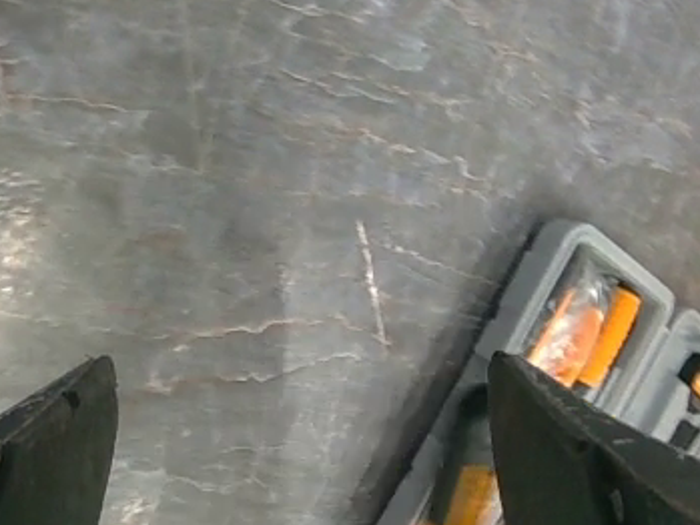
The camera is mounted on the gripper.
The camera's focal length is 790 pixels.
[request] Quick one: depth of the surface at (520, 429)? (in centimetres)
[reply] Approximately 12.7 cm.
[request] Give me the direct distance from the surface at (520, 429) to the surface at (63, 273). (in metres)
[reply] About 0.172 m, straight-line.
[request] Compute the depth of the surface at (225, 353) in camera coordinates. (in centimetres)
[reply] Maybe 29.7 cm.
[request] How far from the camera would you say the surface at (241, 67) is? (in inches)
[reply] I'd say 10.3 in.
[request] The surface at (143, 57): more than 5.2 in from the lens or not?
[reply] Yes
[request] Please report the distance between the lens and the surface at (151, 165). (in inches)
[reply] Estimated at 10.0 in.
